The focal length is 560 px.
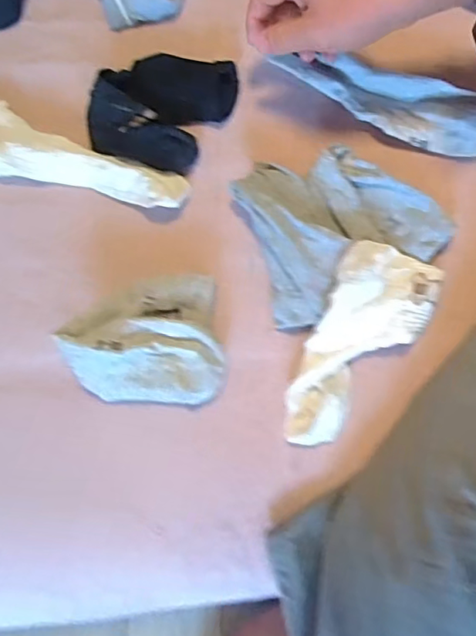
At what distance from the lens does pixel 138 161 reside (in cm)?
50.5

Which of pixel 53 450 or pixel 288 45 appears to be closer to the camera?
pixel 288 45

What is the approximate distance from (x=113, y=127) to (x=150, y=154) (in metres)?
0.046

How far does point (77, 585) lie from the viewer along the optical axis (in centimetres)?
51.5

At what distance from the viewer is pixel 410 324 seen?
45.8cm

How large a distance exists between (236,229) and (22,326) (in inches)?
7.69

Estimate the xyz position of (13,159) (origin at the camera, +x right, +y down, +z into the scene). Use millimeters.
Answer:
(-198, -144, 513)

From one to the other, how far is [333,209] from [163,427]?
22.6 cm

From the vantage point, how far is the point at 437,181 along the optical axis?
1.619ft

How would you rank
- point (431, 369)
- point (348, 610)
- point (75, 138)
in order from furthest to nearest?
point (75, 138), point (431, 369), point (348, 610)

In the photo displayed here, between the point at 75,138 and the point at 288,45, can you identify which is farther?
the point at 75,138

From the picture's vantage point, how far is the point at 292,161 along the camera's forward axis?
503 millimetres

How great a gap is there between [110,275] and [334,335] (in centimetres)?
20.1

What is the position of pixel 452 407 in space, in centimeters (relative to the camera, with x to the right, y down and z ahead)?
(16.4, 6.5, 43.3)

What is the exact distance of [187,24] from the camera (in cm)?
53.5

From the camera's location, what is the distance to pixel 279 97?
1.672 ft

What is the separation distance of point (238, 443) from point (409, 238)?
0.219 meters

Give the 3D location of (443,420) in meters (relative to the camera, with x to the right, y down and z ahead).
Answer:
(0.157, 0.075, 0.436)

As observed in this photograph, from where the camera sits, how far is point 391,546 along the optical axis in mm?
437

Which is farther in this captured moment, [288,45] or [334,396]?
[334,396]

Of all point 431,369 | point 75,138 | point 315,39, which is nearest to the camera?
point 315,39

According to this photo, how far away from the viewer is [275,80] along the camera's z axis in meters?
0.509

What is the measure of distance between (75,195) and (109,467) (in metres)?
0.230
